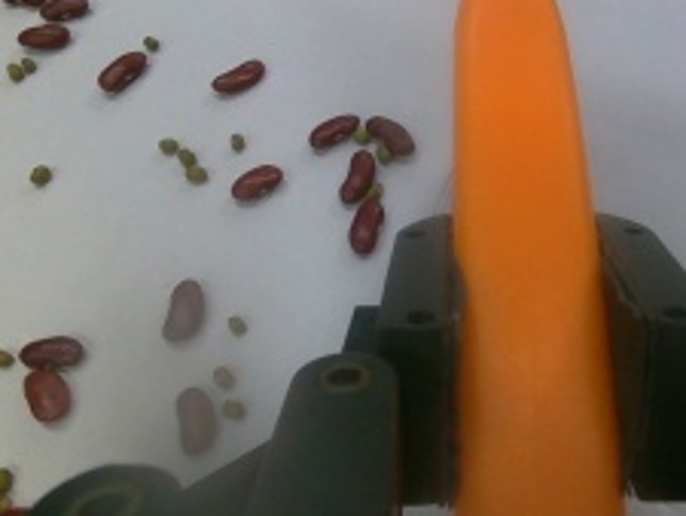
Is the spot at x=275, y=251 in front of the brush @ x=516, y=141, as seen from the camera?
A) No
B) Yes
A
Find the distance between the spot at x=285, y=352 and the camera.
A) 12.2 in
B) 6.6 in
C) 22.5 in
B
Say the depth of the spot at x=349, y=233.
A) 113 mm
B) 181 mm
B
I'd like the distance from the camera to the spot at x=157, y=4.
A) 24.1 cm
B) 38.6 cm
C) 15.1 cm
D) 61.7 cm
A
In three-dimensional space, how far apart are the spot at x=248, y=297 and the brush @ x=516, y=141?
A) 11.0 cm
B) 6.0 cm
A
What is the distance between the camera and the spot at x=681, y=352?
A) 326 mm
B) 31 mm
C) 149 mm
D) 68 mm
D
